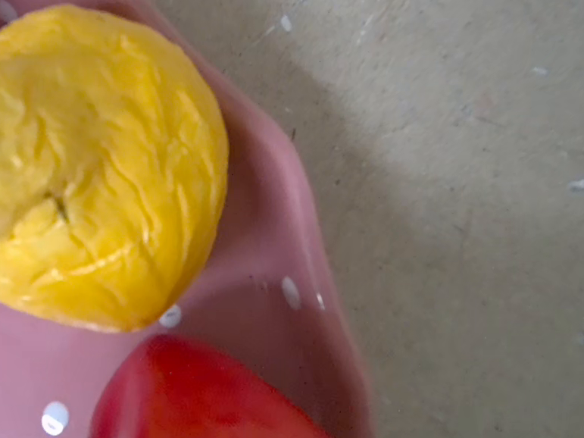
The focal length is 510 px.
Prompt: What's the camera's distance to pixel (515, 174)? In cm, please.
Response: 13.2 centimetres

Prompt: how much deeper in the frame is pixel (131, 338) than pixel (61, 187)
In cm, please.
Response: 4.9 centimetres

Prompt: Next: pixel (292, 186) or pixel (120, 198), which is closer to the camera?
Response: Pixel (120, 198)

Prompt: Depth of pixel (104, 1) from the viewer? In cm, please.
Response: 10.7 centimetres

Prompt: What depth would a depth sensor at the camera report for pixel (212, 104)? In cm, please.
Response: 9.0 centimetres

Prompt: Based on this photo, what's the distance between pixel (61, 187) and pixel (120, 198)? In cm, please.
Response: 1.0 centimetres

